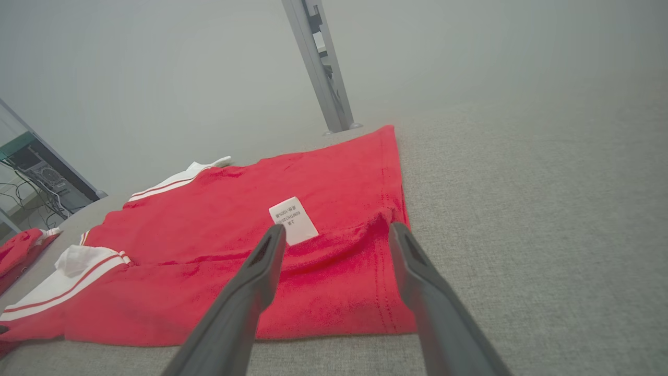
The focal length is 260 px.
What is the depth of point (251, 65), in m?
0.583
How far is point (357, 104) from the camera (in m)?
0.619
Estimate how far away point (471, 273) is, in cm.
15.0
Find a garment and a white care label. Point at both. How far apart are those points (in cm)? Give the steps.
Garment: pixel (156, 260), depth ~ 24.1 cm
White care label: pixel (288, 213), depth ~ 17.6 cm
Gap in the image plane ~ 14.4 cm
Depth gap = 24.1 - 17.6 = 6.5 cm
Straight-line distance = sqrt(gap in the image plane**2 + depth gap**2) = sqrt(14.4**2 + 6.5**2) = 15.8 cm
